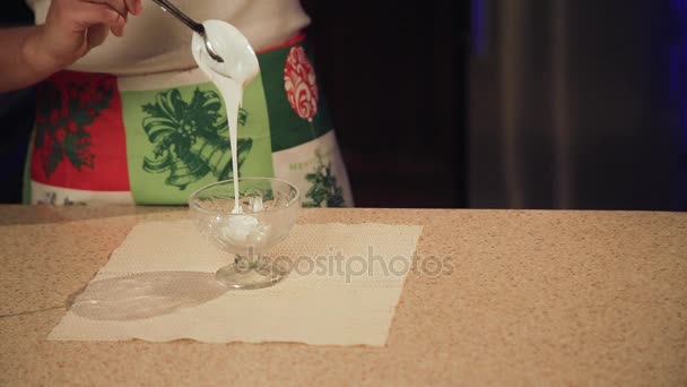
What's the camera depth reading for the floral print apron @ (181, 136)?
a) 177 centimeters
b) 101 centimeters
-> a
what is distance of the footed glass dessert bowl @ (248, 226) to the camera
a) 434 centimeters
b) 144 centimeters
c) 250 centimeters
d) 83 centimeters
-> b
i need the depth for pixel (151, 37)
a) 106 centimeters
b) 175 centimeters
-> b
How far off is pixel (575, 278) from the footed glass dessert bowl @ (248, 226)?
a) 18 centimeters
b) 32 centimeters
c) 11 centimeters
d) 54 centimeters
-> b
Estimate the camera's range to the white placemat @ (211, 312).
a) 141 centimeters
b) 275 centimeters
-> a
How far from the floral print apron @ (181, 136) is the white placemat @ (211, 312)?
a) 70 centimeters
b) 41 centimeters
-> b
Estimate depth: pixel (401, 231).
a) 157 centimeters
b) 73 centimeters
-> a
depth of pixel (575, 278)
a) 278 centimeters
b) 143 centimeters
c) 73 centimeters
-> b
